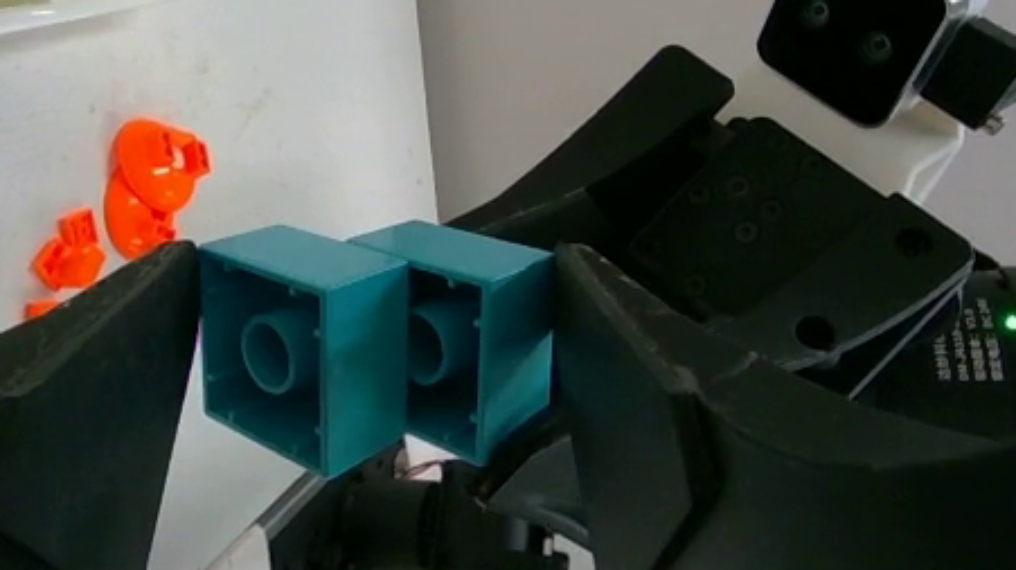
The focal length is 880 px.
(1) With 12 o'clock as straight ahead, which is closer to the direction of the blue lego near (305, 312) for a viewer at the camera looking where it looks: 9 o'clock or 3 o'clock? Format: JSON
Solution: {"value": "9 o'clock"}
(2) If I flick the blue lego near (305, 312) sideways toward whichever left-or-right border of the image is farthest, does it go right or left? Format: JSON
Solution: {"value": "right"}
